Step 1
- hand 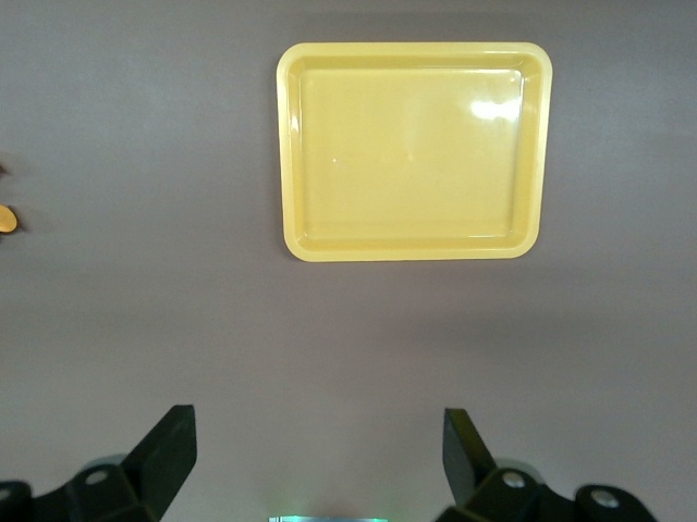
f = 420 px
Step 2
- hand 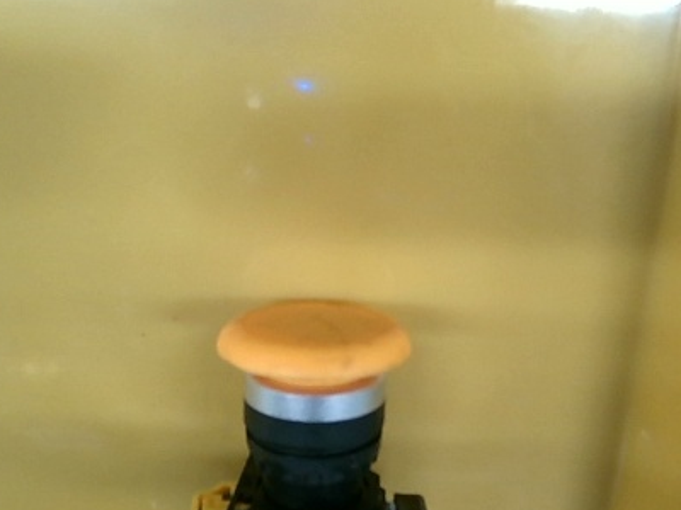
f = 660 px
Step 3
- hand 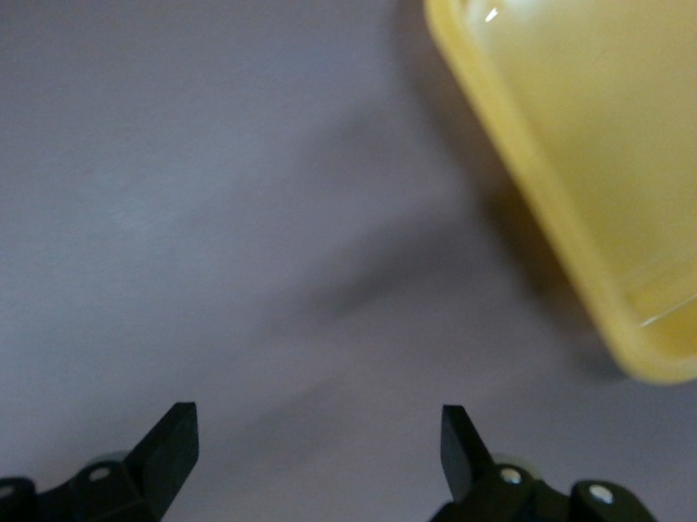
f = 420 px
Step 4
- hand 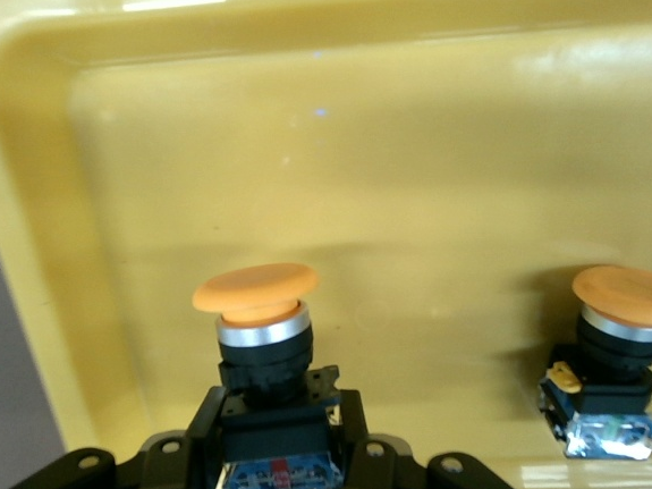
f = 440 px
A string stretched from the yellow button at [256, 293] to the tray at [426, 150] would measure nine centimetres.
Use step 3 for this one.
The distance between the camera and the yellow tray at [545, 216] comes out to twenty-one centimetres.
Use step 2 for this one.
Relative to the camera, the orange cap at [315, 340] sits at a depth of thirteen centimetres.
